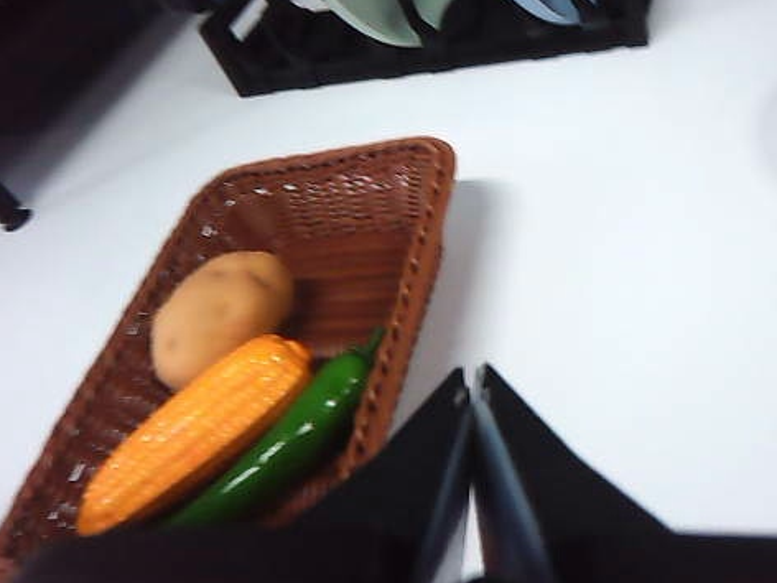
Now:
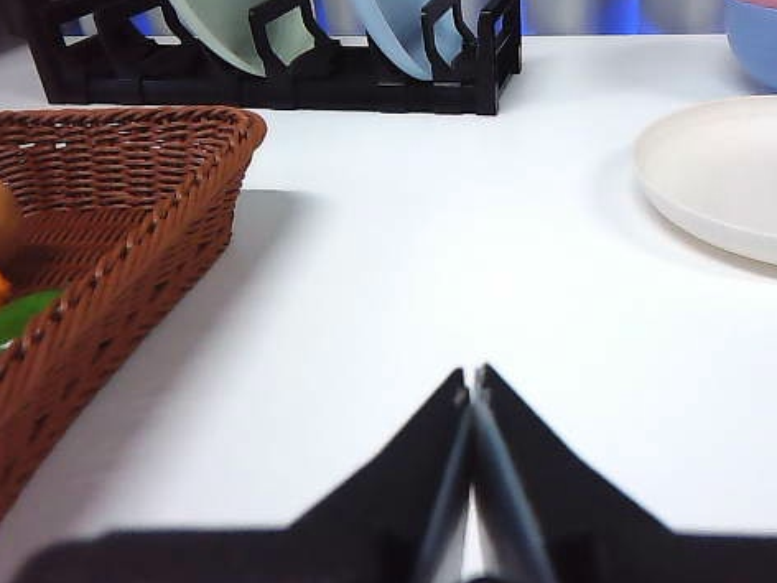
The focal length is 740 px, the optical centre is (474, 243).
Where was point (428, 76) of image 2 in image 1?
[575, 21]
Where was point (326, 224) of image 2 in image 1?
[517, 215]
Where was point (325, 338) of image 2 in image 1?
[546, 345]
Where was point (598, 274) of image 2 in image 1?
[776, 249]
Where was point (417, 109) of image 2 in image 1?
[566, 50]
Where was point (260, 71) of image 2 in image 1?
[415, 42]
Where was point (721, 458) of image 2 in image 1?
out of view
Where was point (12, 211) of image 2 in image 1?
[284, 274]
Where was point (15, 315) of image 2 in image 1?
[328, 383]
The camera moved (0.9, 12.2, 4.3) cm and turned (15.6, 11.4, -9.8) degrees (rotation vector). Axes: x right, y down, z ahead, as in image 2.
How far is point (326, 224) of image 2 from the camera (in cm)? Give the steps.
Same point in image 1: (517, 215)
Lens distortion: small
Without the rotation = (517, 215) rotated by (-15.6, -11.4, 9.8) degrees = (354, 415)
Parallax in y = 415 − 224 = 191 px
Pixels from centre = 415 − 243 = 172 px
Depth = (focal length × move down − pixels from centre × move ahead) / parallax = (740 × 12.2 − 172 × 4.3) / 191 = (9028 − 739.6) / 191 = 8288.4 / 191 = 43.4 cm
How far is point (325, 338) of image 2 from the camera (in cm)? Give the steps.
Same point in image 1: (546, 345)
Lens distortion: small
Without the rotation = (546, 345) rotated by (-15.6, -11.4, 9.8) degrees = (359, 563)
Parallax in y = 563 − 338 = 225 px
Pixels from centre = 563 − 243 = 320 px
Depth = (focal length × move down − pixels from centre × move ahead) / parallax = (740 × 12.2 − 320 × 4.3) / 225 = (9028 − 1376) / 225 = 7652 / 225 = 34.0 cm
